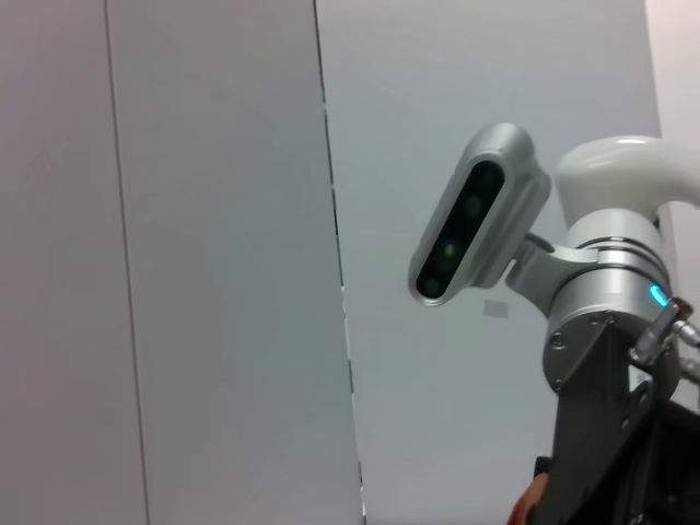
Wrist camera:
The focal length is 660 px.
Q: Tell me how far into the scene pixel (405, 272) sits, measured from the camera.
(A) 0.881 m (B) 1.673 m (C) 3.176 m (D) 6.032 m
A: A
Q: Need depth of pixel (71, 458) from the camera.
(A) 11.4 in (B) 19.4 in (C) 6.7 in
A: B
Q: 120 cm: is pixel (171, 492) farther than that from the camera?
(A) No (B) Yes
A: A
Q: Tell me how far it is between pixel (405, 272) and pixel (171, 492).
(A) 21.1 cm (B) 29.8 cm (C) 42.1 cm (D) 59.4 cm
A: C
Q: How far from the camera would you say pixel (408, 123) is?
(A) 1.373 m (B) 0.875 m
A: B
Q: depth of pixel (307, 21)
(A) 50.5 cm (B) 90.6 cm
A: B
